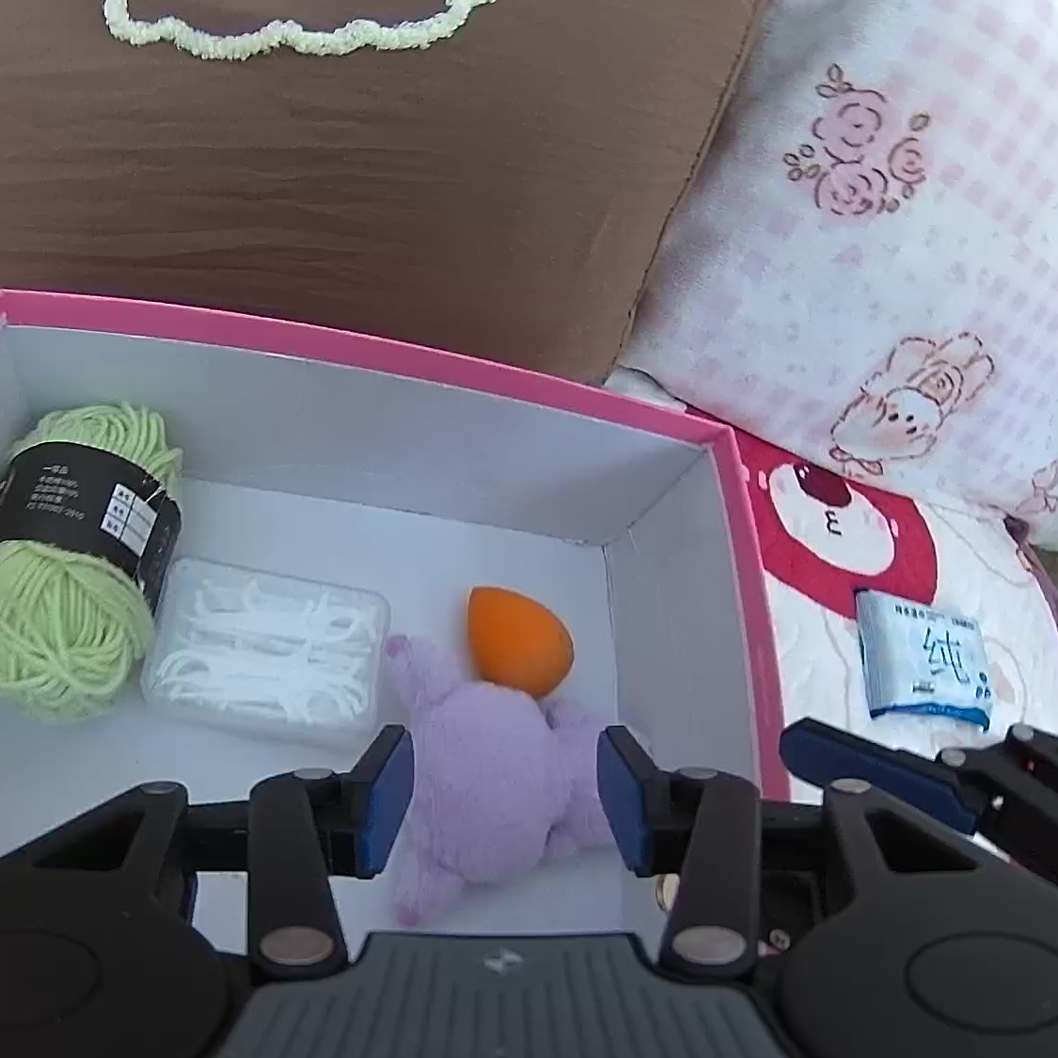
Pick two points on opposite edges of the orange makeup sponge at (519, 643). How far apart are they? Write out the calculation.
Real size ≈ 4.8 cm
Edge pixels: (463, 624), (574, 662)
Size in the image = √((574 − 463)² + (662 − 624)²) = 117 px
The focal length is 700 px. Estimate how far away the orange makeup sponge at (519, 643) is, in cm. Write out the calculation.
Distance = focal length × real size ÷ size in the image = 700 × 4.8 ÷ 117 = 28.7 cm
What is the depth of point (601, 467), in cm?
28.5
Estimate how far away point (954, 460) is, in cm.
43.9
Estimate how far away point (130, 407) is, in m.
0.227
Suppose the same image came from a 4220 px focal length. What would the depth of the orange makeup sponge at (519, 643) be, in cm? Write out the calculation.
Distance = focal length × real size ÷ size in the image = 4220 × 4.8 ÷ 117 = 173.1 cm
